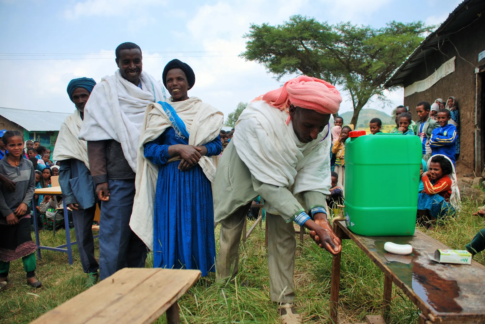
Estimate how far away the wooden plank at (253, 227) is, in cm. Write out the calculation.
Edge pixels: (261, 216), (245, 237)
Actual size ≈ 30.5 cm
Apparent size = √((261 - 245)² + (237 - 216)²) = 26 px
Focal length ≈ 320 px
Distance = focal length × actual size / apparent size = 320 × 30.5 / 26 = 375.4 cm
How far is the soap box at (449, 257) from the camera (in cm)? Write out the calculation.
Edge pixels: (428, 254), (471, 257)
Actual size ≈ 18.6 cm
Apparent size = √((471 - 428)² + (257 - 254)²) = 43 px
Distance = focal length × actual size / apparent size = 320 × 18.6 / 43 = 138.4 cm
